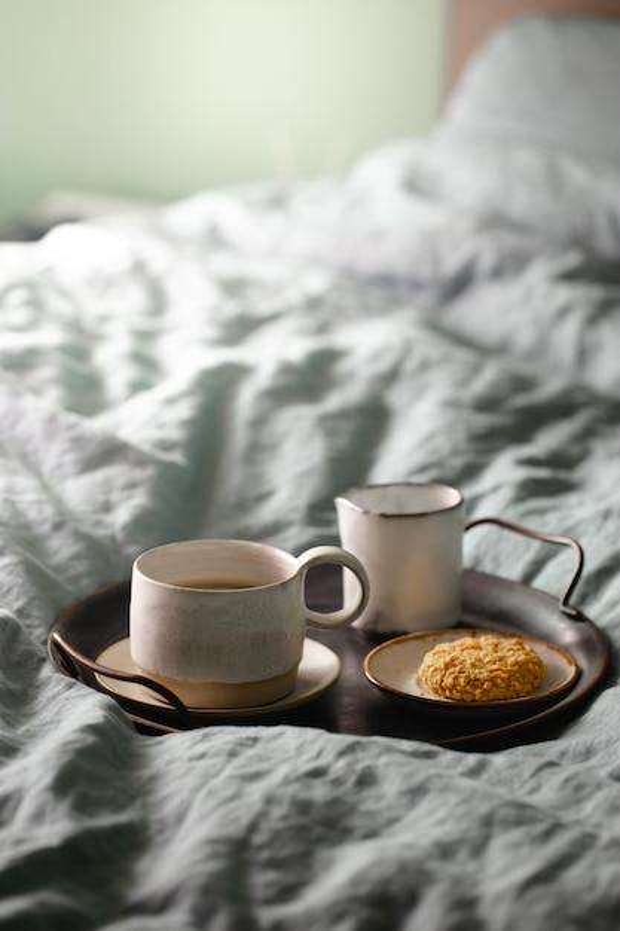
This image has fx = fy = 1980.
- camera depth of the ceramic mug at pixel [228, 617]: 98 cm.
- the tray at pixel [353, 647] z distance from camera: 110 cm.
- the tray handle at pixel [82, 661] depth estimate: 100 cm.
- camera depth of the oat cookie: 102 cm.
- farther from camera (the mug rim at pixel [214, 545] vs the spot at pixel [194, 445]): The spot at pixel [194, 445].
